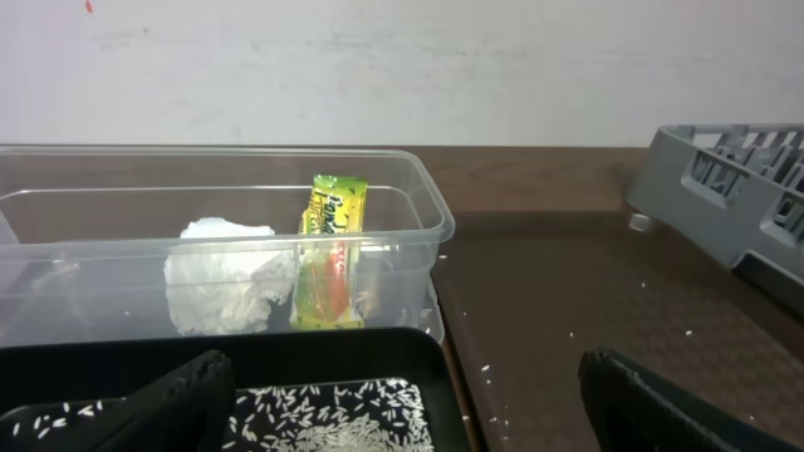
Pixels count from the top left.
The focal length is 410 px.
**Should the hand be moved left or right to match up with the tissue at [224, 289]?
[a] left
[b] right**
[a] left

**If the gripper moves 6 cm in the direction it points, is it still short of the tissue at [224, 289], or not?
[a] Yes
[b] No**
[a] Yes

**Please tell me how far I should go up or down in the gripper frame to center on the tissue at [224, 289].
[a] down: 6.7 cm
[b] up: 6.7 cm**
[a] down: 6.7 cm

